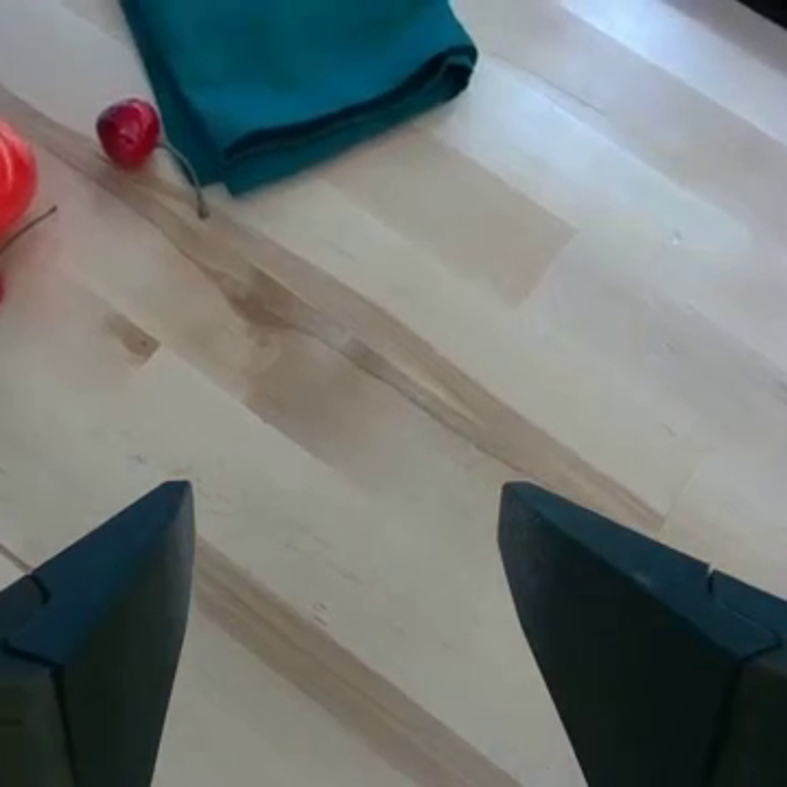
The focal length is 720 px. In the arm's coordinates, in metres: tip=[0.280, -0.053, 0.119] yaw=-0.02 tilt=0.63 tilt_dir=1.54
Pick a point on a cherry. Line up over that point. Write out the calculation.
Cherry: at (127, 132)
Spot straight below the gripper: (329, 555)
Gap right in the image ≈ -0.072 m
Gap up in the image ≈ 0.147 m
Image right, in the arm's axes = (cos(yaw), sin(yaw)) = (cos(-0.02), sin(-0.02)) = (1.000, -0.020)
Image up, in the arm's axes = (-sin(yaw), cos(yaw)) = (0.020, 1.000)
Move = gap right × image right + gap up × image up = -0.072 × (1.000, -0.020) + 0.147 × (0.020, 1.000) = (-0.069, 0.148) m
Goal = tip + move = (0.280, -0.053) + (-0.069, 0.148) = (0.211, 0.095) m
Length of the move = √((-0.069)² + 0.148²) = 0.163 m
Already lined up (within 0.02 m)? 0.163 ≥ 0.02, so no
